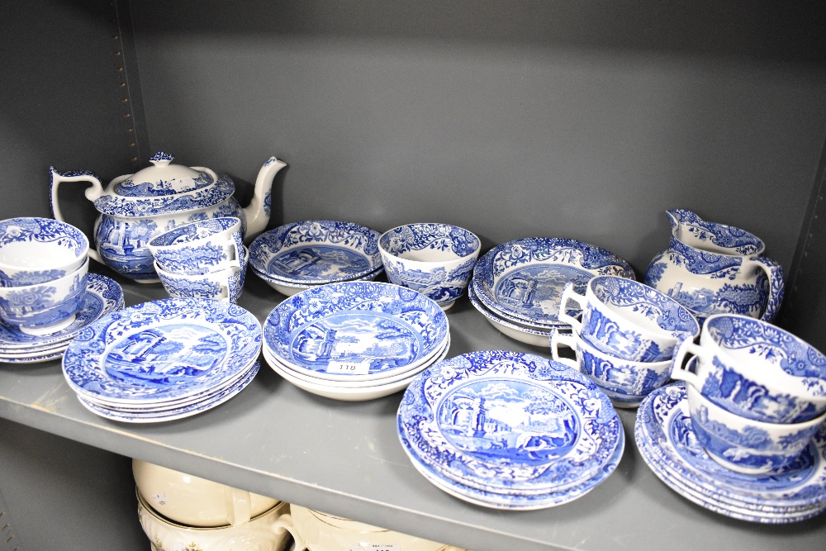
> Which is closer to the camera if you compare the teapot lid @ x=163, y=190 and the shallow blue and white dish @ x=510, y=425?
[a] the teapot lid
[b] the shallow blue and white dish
[b]
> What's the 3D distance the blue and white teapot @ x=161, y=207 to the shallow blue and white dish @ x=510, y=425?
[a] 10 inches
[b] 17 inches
[b]
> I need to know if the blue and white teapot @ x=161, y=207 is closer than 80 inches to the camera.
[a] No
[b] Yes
[b]
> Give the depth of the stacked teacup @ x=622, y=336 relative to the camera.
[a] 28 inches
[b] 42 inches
[a]
